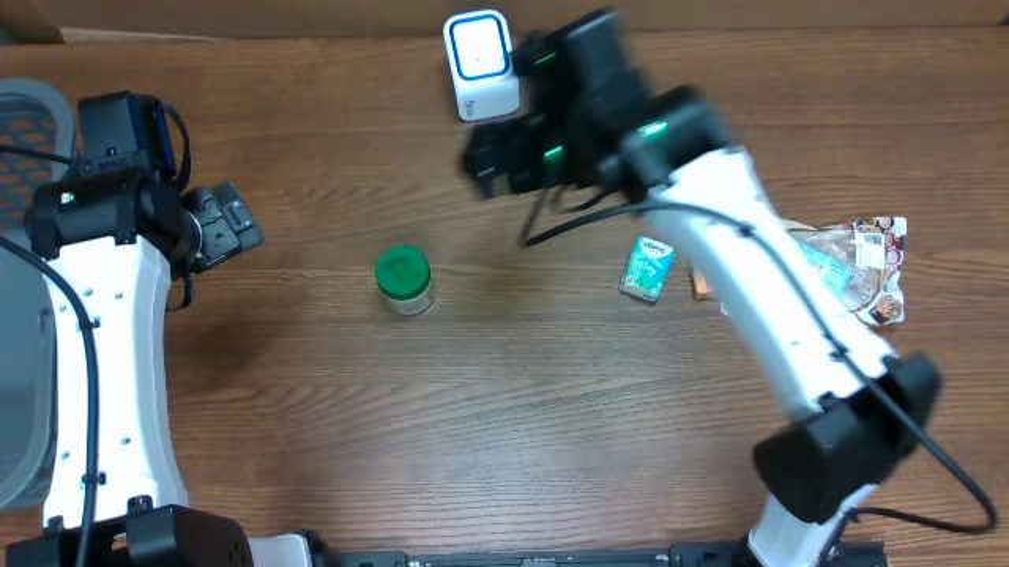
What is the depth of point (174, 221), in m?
0.512
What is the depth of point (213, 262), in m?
0.662
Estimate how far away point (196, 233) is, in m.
0.607
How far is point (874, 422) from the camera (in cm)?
47.8
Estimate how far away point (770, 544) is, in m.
0.647
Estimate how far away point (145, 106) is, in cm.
55.8
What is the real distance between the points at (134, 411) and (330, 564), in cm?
36.5
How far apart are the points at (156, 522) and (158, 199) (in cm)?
22.0
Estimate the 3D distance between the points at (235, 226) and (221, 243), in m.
0.030
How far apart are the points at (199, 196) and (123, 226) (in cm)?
20.4
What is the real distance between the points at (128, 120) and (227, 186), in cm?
16.1
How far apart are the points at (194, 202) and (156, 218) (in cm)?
17.7
